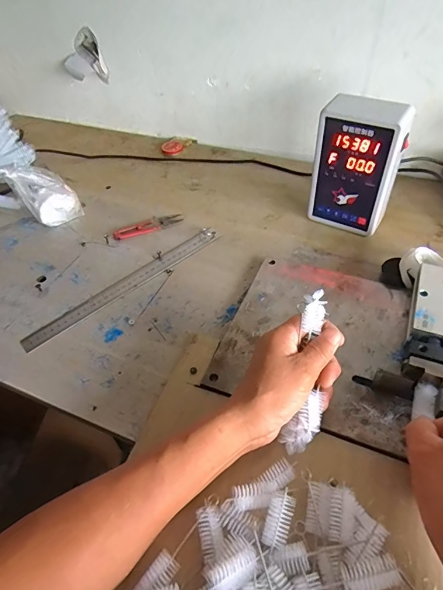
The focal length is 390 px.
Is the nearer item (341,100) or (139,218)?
(341,100)

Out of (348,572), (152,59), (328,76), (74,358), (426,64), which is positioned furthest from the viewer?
(152,59)

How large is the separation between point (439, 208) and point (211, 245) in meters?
0.384

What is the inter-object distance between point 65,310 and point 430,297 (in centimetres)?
48.0

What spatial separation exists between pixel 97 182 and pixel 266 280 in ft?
1.435

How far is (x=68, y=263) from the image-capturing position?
630 mm

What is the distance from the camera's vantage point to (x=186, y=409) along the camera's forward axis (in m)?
0.434

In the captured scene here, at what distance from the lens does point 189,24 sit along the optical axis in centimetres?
69.6

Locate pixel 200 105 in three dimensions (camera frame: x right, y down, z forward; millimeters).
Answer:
(-44, -395, 815)

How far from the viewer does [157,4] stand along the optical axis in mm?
693

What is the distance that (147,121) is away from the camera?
898 mm

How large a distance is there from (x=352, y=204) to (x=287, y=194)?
16.4 centimetres

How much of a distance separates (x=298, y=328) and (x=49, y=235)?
49.9 cm

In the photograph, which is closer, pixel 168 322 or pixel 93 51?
pixel 168 322

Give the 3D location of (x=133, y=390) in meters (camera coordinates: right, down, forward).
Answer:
(-0.104, 0.113, 0.463)

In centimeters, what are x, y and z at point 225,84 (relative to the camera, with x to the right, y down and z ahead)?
(0.9, -41.1, 76.3)

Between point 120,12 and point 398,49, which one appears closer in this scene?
point 398,49

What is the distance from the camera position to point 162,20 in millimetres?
713

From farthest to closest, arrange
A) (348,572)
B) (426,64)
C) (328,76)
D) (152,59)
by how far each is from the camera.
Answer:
(152,59) > (328,76) > (426,64) > (348,572)

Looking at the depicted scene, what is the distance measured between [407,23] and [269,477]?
26.32 inches

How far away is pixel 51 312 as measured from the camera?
1.840ft

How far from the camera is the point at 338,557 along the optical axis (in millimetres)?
316

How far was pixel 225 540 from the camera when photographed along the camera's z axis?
33.4 cm
